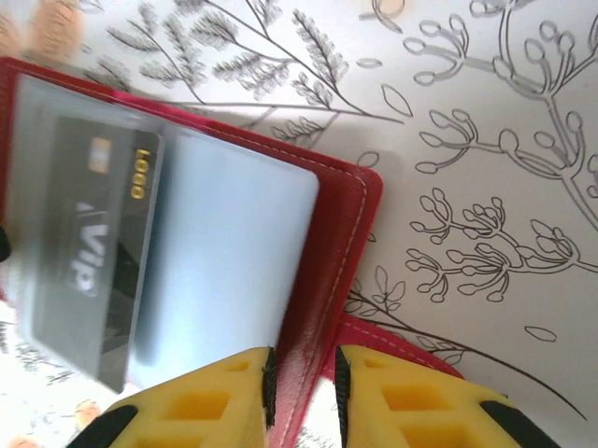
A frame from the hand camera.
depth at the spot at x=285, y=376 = 114 mm
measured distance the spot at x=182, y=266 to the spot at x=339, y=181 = 57 mm
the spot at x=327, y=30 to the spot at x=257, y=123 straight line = 34 mm
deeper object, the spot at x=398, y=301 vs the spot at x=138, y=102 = the spot at x=138, y=102
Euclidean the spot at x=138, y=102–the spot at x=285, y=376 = 106 mm
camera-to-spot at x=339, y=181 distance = 102 mm
